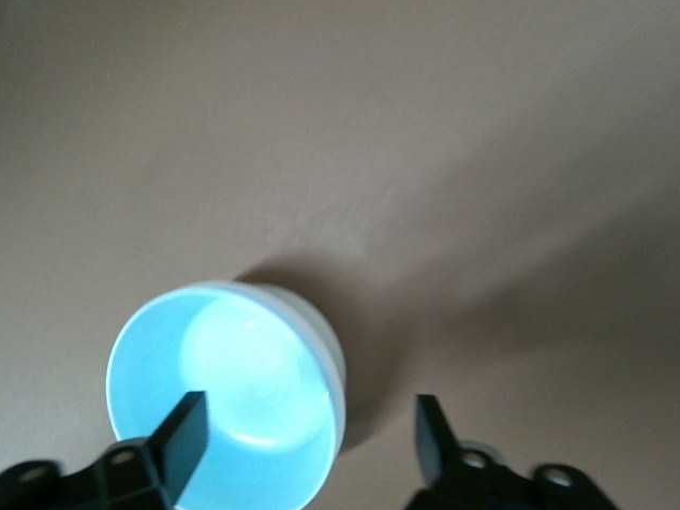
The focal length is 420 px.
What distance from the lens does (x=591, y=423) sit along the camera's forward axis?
19.8cm

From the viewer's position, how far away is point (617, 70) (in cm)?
18.0

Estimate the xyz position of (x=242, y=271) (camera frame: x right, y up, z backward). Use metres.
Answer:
(-0.056, -0.009, -0.241)

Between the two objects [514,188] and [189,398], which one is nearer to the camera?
[189,398]

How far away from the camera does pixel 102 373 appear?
27.8 centimetres

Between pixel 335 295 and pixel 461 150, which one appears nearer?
pixel 461 150

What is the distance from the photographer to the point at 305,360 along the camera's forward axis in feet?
0.727

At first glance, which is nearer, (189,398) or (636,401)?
(189,398)

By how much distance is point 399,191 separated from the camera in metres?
0.213

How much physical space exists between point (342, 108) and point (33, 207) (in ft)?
0.728

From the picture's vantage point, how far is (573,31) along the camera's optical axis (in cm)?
18.4

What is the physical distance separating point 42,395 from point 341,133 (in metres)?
0.281

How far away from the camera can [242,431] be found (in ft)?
0.769

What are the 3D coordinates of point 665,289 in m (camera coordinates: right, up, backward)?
(0.147, -0.015, -0.185)

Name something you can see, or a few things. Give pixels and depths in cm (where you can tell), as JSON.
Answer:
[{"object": "pale white wall", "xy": [326, 338]}, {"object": "blue bowl", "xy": [226, 394], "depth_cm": 23.6}]

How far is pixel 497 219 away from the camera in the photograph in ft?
0.660

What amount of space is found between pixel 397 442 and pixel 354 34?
217 millimetres

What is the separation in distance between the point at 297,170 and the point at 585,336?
16.7cm
